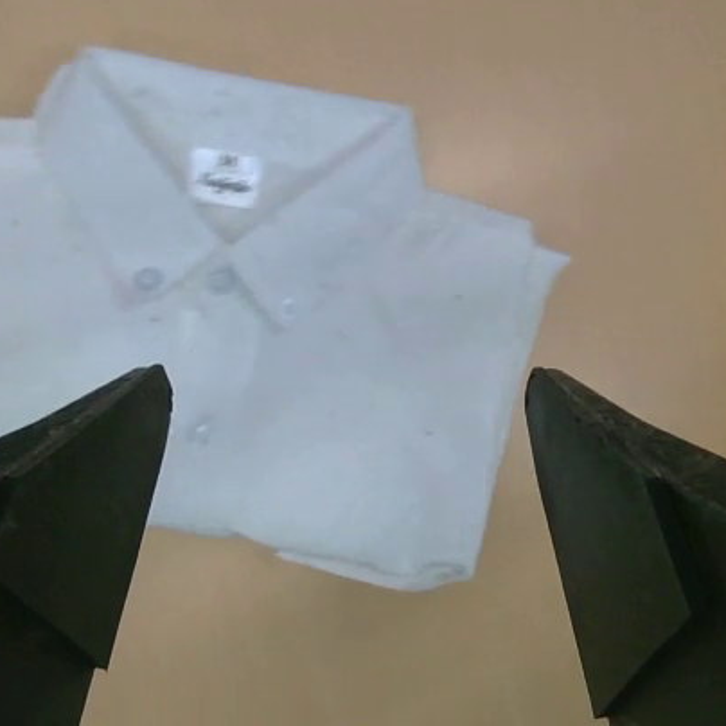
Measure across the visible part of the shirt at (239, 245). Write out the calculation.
Physical span ≈ 21.3 cm
Edge pixels: (165, 523), (283, 87)
Apparent span = sqrt((283 - 165)^2 + (523 - 87)^2) = 452 px
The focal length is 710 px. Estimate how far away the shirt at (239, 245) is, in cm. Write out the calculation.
Distance from the camera = focal length * physical span / apparent span = 710 * 21.3 / 452 = 33.5 cm
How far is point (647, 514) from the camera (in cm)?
8.5
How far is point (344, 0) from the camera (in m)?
0.375
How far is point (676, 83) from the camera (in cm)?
41.9
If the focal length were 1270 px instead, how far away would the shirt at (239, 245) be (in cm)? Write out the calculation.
Distance from the camera = focal length * physical span / apparent span = 1270 * 21.3 / 452 = 59.8 cm
